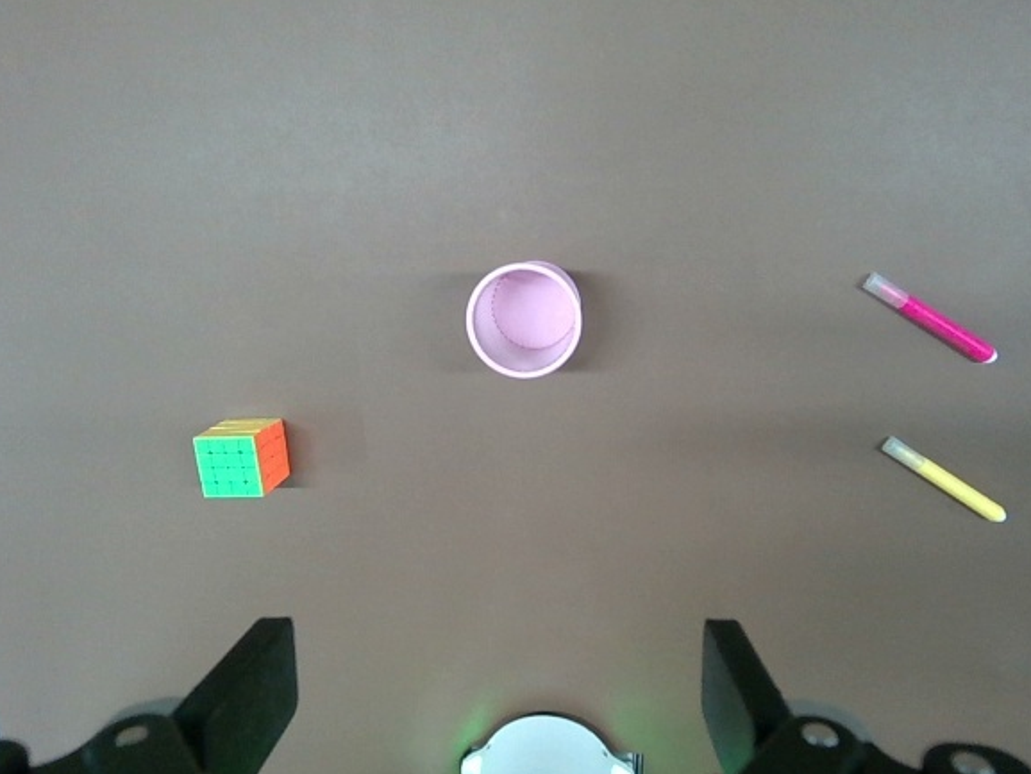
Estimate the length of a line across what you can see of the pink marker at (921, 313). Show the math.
Actual size ≈ 13.2 cm
Opposite edges: (868, 279), (994, 360)
Apparent size = √((994 - 868)² + (360 - 279)²) = 150 px
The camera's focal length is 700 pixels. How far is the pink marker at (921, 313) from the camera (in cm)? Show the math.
Distance = focal length × actual size / apparent size = 700 × 13.2 / 150 = 61.6 cm
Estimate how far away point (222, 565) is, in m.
0.729
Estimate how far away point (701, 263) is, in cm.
60.8
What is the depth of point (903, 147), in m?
0.570
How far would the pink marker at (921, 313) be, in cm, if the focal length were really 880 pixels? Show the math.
Distance = focal length × actual size / apparent size = 880 × 13.2 / 150 = 77.4 cm
